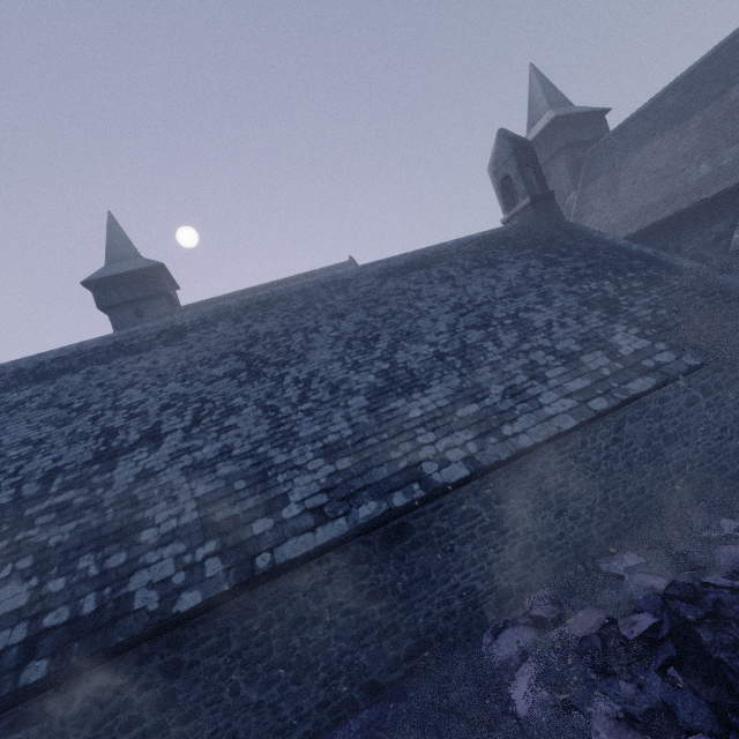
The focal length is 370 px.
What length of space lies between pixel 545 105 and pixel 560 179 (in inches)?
190

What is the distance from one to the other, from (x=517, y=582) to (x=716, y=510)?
4.60 meters

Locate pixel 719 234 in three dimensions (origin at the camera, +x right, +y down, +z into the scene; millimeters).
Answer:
(13619, -5228, 14359)

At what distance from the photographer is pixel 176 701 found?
5520mm

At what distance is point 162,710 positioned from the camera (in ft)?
17.9

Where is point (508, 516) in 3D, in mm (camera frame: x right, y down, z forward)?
(2727, 2886, 7242)

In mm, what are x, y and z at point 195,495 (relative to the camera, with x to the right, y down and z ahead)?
(-3276, 2383, 6965)

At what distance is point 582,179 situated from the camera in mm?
21812

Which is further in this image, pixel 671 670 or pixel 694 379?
pixel 694 379

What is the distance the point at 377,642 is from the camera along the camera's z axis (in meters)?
6.36

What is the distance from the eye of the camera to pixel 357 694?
6195mm

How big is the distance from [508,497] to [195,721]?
6273 mm

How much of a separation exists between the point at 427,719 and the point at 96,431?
8659 mm

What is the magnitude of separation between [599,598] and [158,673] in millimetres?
7175

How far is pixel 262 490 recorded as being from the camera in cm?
696

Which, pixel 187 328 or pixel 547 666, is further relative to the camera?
pixel 187 328

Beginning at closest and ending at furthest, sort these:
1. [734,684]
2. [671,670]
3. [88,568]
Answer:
[734,684]
[671,670]
[88,568]

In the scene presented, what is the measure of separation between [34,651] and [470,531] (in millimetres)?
6976

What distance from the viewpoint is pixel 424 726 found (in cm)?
537

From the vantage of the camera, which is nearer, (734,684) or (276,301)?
(734,684)

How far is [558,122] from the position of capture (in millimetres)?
21469

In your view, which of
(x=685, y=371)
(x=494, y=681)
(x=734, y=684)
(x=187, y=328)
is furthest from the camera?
(x=187, y=328)

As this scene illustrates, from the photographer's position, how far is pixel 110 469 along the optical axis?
7617mm
